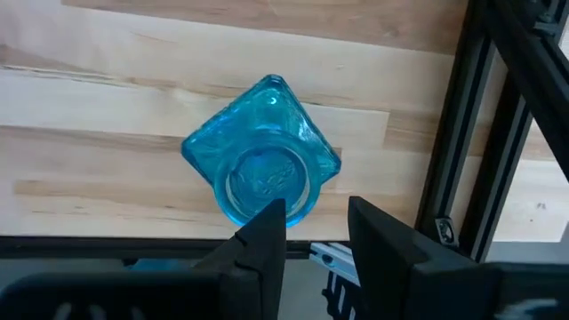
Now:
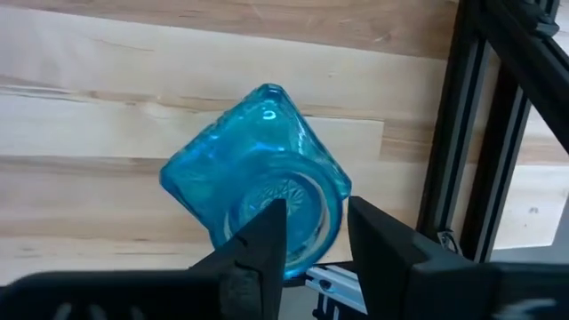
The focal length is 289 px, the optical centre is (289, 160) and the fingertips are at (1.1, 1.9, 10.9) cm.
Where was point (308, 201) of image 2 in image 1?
[296, 172]
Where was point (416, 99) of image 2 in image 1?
[422, 92]
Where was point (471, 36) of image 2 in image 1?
[478, 33]
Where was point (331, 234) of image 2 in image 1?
[311, 199]
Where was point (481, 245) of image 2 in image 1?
[480, 237]
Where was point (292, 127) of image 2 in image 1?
[290, 112]
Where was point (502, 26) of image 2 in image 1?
[505, 24]
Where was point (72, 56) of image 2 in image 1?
[117, 48]
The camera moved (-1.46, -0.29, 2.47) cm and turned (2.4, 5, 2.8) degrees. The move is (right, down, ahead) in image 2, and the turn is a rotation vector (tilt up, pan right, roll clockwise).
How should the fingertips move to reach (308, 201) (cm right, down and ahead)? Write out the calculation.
Same point in image 1: (296, 172)
Lens distortion: small
With the camera's turn undone = (296, 172) rotated by (-2.4, -5, -2.8) degrees = (272, 184)
Shift in x = 272 - 308 = -36 px
Pixels from centre = 272 - 289 = -17 px
Depth = (focal length * move right - pixels from centre * move ahead) / shift = (289 * (-1.46) - (-17) * 2.47) / (-36) = (-421.94 - (-41.99)) / (-36) = -379.95 / (-36) = 10.6 cm
Right of the camera = (x - centre x) * depth / focal length = (308 - 289) * 10.6 / 289 = 0.7 cm
Down from the camera = (y - centre y) * depth / focal length = (201 - 160) * 10.6 / 289 = 1.5 cm
From the fingertips = (right, down, depth) - fingertips = (0.7, 1.5, 10.6) - (1.1, 1.9, 10.9) = (-0.4, -0.4, -0.3) cm
Would the fingertips close on that exact spot? yes
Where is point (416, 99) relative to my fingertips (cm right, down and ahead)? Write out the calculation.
Same point in image 1: (422, 92)
Lens distortion: small
With the camera's turn undone = (422, 92) rotated by (-2.4, -5, -2.8) degrees = (389, 101)
Shift in x = 389 - 416 = -27 px
Pixels from centre = 389 - 289 = 100 px
Depth = (focal length * move right - pixels from centre * move ahead) / shift = (289 * (-1.46) - 100 * 2.47) / (-27) = (-421.94 - 247) / (-27) = -668.94 / (-27) = 24.8 cm
Right of the camera = (x - centre x) * depth / focal length = (416 - 289) * 24.8 / 289 = 10.9 cm
Down from the camera = (y - centre y) * depth / focal length = (99 - 160) * 24.8 / 289 = -5.2 cm
From the fingertips = (right, down, depth) - fingertips = (10.9, -5.2, 24.8) - (1.1, 1.9, 10.9) = (9.8, -7.1, 13.9) cm
Would the fingertips close on that exact spot? no
